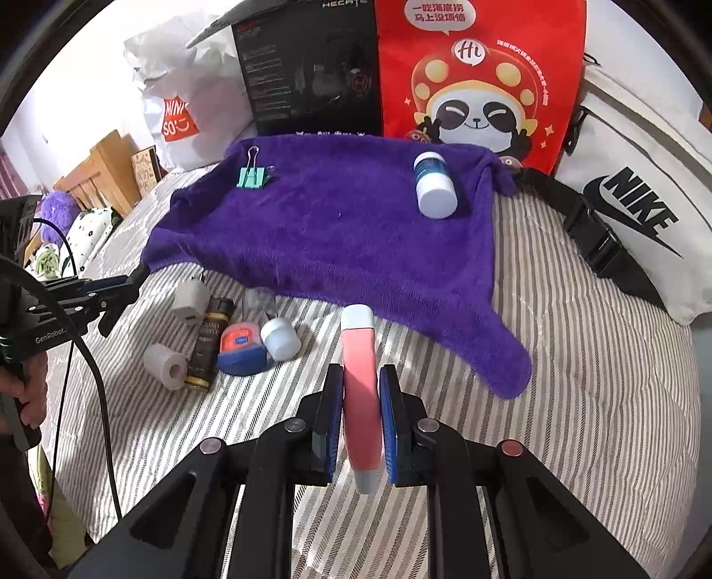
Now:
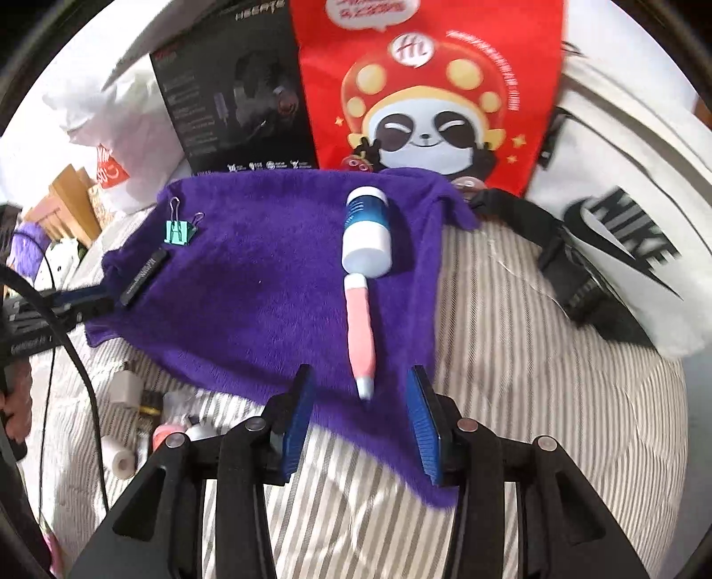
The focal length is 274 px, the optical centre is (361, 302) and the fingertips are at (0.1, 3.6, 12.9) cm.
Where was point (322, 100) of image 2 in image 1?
[394, 82]
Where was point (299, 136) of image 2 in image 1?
[365, 111]
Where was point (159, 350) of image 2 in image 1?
[236, 261]
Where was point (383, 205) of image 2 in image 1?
[445, 167]
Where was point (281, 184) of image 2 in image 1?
[354, 145]
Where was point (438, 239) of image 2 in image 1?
[490, 191]
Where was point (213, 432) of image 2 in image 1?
[291, 329]
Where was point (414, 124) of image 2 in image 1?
[468, 110]
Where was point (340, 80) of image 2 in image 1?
[411, 68]
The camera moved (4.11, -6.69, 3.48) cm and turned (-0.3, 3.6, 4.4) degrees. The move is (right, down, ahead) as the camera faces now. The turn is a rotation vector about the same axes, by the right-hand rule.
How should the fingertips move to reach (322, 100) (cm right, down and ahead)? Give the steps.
Same point in image 1: (394, 82)
Lens distortion: too large to triangulate
Depth: about 20.7 cm
Right of the camera: about -3.8 cm
Down from the camera: about -19.3 cm
Offset = (right, down, depth) - fingertips = (-3.8, -19.3, 20.7) - (0.1, 3.6, 12.9) = (-3.9, -22.9, 7.8) cm
Would closing now pinch that exact spot? no
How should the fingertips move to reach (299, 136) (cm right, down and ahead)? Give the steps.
Same point in image 1: (365, 111)
Lens distortion: too large to triangulate
Depth: about 25.9 cm
Right of the camera: about -6.9 cm
Down from the camera: about -18.6 cm
Offset = (right, down, depth) - fingertips = (-6.9, -18.6, 25.9) - (0.1, 3.6, 12.9) = (-7.0, -22.2, 13.0) cm
Would closing now pinch that exact spot? no
